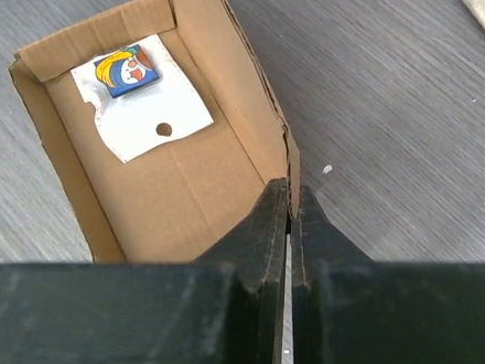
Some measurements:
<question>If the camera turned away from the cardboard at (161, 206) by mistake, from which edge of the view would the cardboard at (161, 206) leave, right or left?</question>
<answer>Left.</answer>
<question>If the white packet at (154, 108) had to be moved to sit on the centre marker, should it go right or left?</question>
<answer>Right.</answer>
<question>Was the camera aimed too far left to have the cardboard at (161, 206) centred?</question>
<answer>No.</answer>
